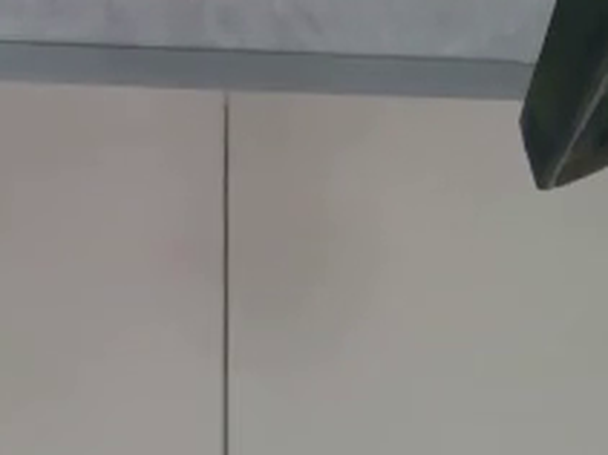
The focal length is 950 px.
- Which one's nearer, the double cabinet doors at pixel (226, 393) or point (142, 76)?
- the double cabinet doors at pixel (226, 393)
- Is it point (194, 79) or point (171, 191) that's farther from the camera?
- point (194, 79)
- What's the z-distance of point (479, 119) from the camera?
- 36.3 inches
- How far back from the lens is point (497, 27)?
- 40.7 inches
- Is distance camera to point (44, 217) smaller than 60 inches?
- yes
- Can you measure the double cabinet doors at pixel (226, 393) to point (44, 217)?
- 8.9 inches
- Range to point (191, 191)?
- 32.8 inches
